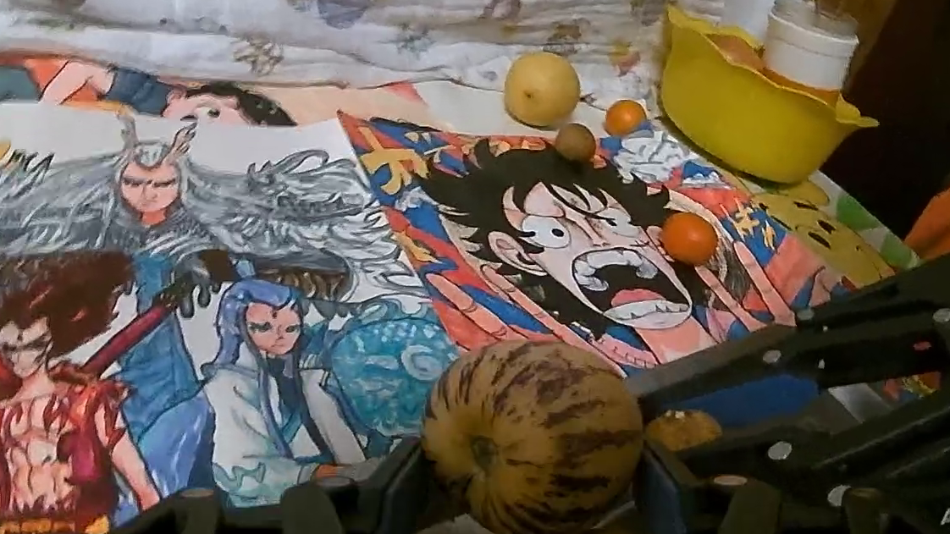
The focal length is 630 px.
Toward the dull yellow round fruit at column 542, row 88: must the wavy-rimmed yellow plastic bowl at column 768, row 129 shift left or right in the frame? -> left
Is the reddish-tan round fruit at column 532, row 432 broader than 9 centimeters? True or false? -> False.
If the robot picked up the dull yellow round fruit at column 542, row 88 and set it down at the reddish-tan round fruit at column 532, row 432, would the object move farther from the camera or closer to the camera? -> closer
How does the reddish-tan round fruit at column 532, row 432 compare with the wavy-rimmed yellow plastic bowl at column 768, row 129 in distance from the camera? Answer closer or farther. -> closer
